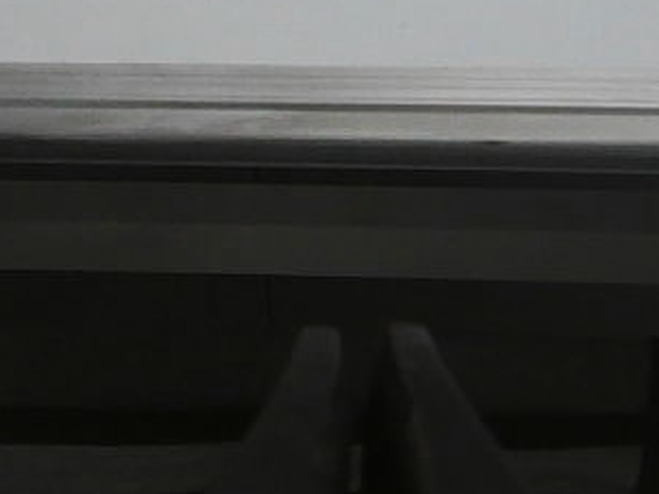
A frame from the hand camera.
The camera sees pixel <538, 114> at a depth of 8.8 inches.
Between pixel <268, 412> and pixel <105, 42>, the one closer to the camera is pixel <268, 412>.
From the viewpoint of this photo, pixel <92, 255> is 9.5 inches away.
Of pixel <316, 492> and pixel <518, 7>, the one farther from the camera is pixel <518, 7>.
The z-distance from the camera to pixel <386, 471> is 3.9 inches.
